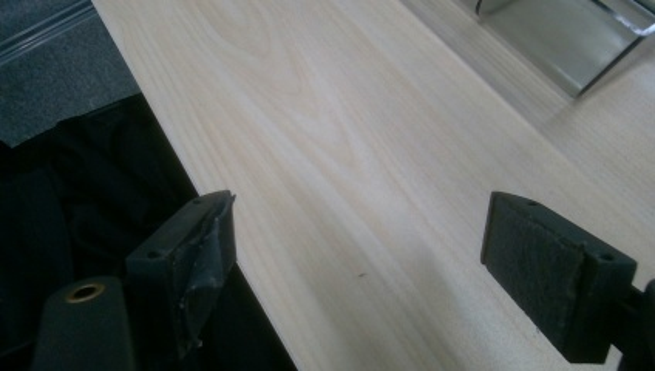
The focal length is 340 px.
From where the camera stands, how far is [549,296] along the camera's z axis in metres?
0.071

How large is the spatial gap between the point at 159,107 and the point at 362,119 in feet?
0.323

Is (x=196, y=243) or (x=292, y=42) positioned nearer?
(x=196, y=243)

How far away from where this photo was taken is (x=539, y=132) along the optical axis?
14.6 cm

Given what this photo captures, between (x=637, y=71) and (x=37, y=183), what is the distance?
15.06 inches

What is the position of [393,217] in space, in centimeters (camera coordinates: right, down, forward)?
(2.7, 1.3, 13.7)

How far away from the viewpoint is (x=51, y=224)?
237mm

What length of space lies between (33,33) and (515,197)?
4.642 ft

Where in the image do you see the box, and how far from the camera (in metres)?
[576,37], 0.160 metres

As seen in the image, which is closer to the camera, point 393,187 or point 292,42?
point 393,187

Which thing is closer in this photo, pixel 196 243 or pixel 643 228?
pixel 196 243

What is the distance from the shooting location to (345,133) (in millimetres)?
152

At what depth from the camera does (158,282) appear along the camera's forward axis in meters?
0.062

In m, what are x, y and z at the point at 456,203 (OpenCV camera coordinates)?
(0.053, 0.007, 0.137)

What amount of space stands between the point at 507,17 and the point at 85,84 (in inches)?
43.87

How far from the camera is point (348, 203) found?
14.0 cm

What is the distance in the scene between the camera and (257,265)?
0.134 m

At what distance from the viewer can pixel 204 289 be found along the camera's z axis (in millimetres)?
75
